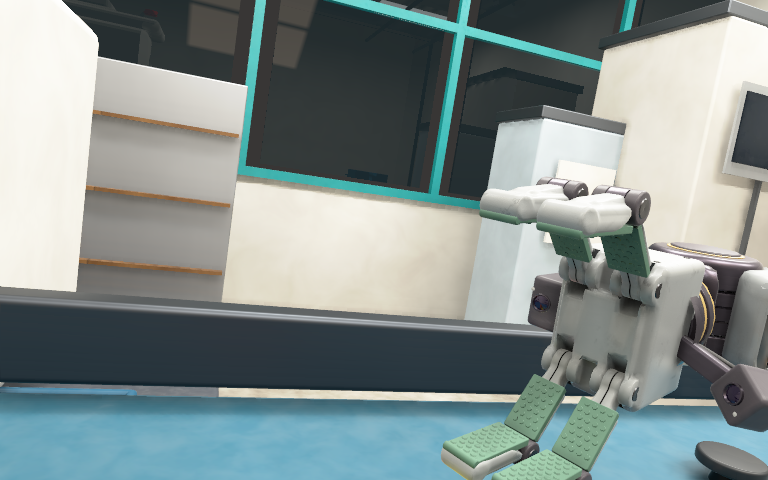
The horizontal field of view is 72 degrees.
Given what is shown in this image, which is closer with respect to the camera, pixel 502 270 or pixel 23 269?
pixel 23 269

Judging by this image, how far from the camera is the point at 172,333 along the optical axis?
0.626 metres

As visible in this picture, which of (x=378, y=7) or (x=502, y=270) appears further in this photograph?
(x=378, y=7)

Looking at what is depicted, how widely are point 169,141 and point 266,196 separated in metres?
1.231

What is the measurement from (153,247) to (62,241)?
1376 millimetres

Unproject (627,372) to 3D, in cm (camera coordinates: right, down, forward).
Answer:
(12.6, 6.9, 27.5)

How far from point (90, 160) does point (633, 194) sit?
10.294 feet

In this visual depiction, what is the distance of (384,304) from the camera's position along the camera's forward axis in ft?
14.970

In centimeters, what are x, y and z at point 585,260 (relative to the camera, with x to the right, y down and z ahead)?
(10.6, 1.1, 27.9)

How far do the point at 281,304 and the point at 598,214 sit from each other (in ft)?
13.851

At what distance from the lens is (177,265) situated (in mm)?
3062

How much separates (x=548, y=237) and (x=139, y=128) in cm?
258.1

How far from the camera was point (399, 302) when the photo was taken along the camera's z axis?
4602 millimetres

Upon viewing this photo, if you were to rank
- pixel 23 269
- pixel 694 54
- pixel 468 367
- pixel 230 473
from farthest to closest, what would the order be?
pixel 694 54
pixel 23 269
pixel 468 367
pixel 230 473

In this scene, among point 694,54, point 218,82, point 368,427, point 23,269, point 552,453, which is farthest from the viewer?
point 694,54

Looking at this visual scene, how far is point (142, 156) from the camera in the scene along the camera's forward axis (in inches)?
114.98

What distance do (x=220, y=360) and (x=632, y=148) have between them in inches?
139.67

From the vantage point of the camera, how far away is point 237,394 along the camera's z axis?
2604 millimetres

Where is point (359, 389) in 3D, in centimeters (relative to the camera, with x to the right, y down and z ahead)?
(-3.3, 20.0, 70.9)

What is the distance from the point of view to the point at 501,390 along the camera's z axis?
77.5 centimetres

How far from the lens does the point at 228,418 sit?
0.607 metres

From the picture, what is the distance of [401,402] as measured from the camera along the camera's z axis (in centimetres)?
72.6
